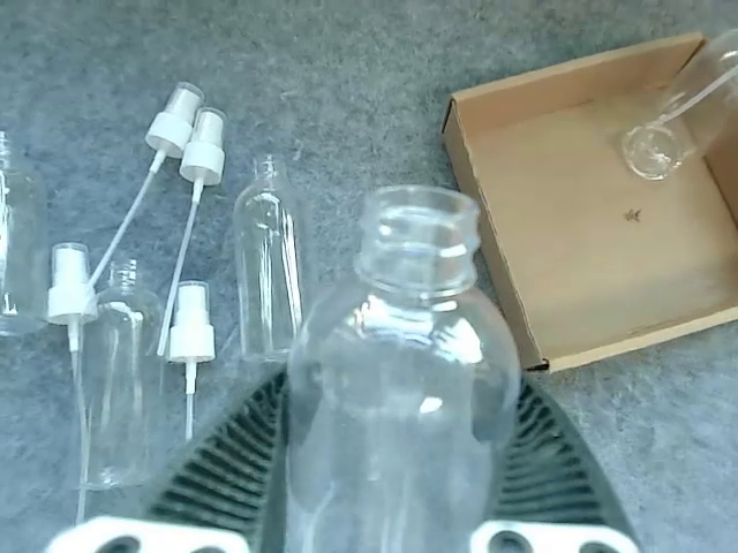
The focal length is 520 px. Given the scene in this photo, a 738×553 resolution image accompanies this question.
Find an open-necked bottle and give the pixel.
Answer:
(409,288)

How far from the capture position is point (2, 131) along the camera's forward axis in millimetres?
319

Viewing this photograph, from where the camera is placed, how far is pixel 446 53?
33.3 centimetres

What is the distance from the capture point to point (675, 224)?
302 millimetres

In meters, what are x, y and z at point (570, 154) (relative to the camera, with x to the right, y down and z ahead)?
(0.113, -0.073, 0.313)

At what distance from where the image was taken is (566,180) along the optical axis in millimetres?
309

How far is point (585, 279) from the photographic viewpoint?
0.29 meters

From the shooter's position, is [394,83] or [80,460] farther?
[394,83]

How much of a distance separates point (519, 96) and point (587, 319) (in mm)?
129

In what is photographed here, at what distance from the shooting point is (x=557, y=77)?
0.932 ft

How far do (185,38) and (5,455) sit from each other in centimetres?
26.5

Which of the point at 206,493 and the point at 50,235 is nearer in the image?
the point at 206,493

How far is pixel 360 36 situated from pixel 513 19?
0.10 meters

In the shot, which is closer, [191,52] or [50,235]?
[50,235]

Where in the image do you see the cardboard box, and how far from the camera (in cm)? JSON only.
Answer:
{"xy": [578, 230], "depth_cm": 30.1}

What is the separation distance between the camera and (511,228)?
302 millimetres

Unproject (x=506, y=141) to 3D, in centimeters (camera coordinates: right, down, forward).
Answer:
(7.5, -8.2, 31.4)

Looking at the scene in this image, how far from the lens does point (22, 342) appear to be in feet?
0.94

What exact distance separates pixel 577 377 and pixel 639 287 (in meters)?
0.06
